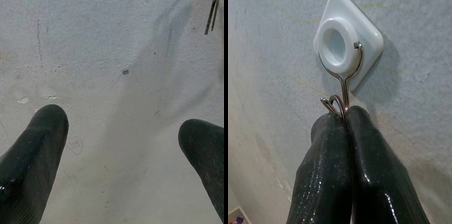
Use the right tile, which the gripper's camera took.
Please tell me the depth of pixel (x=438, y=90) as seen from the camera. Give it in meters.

0.090

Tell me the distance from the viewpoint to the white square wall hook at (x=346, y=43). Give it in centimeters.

10.9

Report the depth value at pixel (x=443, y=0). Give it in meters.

0.076

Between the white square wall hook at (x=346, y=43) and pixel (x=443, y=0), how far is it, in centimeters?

4.7

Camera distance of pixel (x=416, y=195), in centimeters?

6.1

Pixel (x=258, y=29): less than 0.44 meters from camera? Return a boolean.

true

